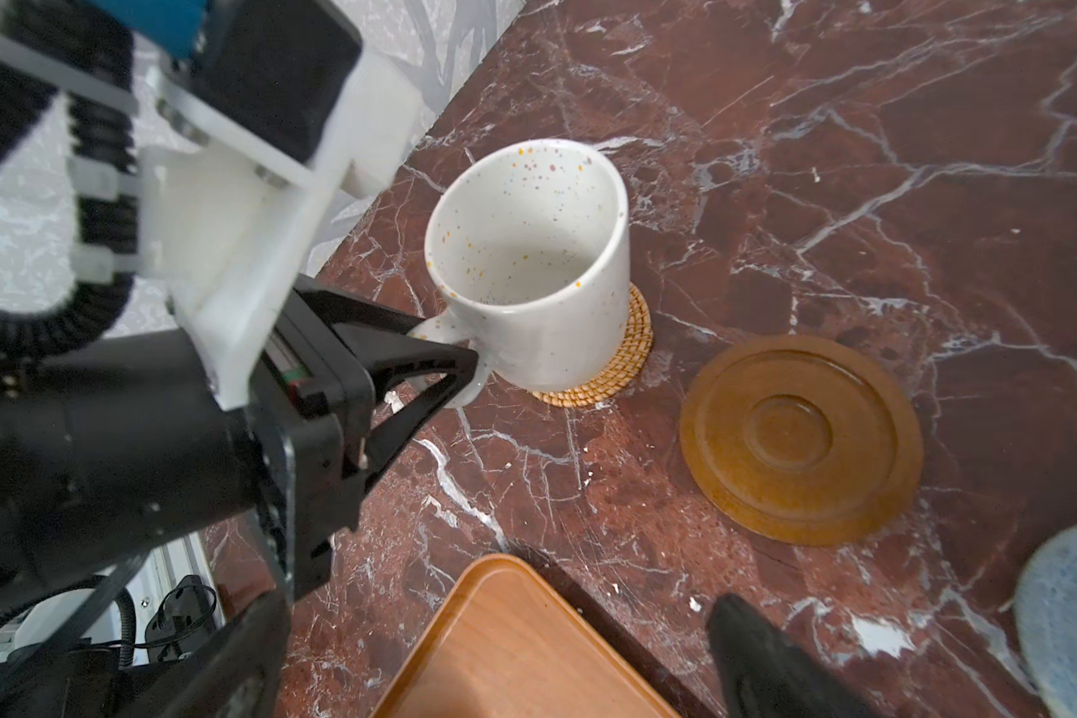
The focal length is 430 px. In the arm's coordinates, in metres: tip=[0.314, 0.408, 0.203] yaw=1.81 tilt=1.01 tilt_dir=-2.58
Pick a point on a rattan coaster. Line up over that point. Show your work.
Rattan coaster: at (640, 322)
Going straight down, the gripper lands at: (638, 602)
Gap right in the image ≈ 0.030 m
Gap up in the image ≈ 0.164 m
Image right, in the arm's axes = (cos(yaw), sin(yaw)) = (cos(1.81), sin(1.81)) = (-0.237, 0.972)
Image up, in the arm's axes = (-sin(yaw), cos(yaw)) = (-0.972, -0.237)
Move = gap right × image right + gap up × image up = 0.030 × (-0.237, 0.972) + 0.164 × (-0.972, -0.237) = (-0.167, -0.010) m
Goal = tip + move = (0.314, 0.408) + (-0.167, -0.010) = (0.147, 0.398) m
Length of the move = √((-0.167)² + (-0.010)²) = 0.167 m
Already lined up (within 0.02 m)? 0.167 ≥ 0.02, so no
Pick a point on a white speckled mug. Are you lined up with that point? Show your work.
White speckled mug: at (527, 240)
Going straight down, the gripper lands at: (638, 602)
Gap right in the image ≈ -0.013 m
Gap up in the image ≈ 0.166 m
Image right, in the arm's axes = (cos(yaw), sin(yaw)) = (cos(1.81), sin(1.81)) = (-0.237, 0.972)
Image up, in the arm's axes = (-sin(yaw), cos(yaw)) = (-0.972, -0.237)
Move = gap right × image right + gap up × image up = -0.013 × (-0.237, 0.972) + 0.166 × (-0.972, -0.237) = (-0.158, -0.052) m
Goal = tip + move = (0.314, 0.408) + (-0.158, -0.052) = (0.156, 0.356) m
Length of the move = √((-0.158)² + (-0.052)²) = 0.166 m
Lined up (within 0.02 m)? 0.166 ≥ 0.02, so no
